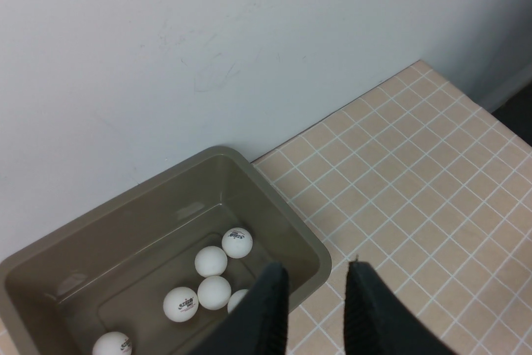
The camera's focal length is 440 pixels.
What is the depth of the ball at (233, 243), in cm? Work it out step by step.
Real size ≈ 3.9 cm
Edges: (221, 243), (252, 243)
Size in the image = 252 − 221 = 31 px
Distance = focal length × real size / size in the image = 440 × 3.9 / 31 = 55.4 cm
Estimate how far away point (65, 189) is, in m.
0.45
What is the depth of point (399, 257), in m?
0.63
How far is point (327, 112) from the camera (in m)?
0.75
